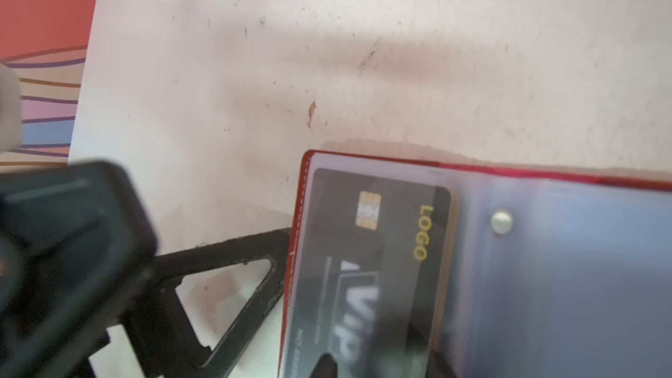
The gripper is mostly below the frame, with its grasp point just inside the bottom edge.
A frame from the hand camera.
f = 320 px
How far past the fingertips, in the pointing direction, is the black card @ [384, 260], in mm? 19 mm
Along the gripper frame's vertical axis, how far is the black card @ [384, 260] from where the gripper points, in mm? 23 mm up
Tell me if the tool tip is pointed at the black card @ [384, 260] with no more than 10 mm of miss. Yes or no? no
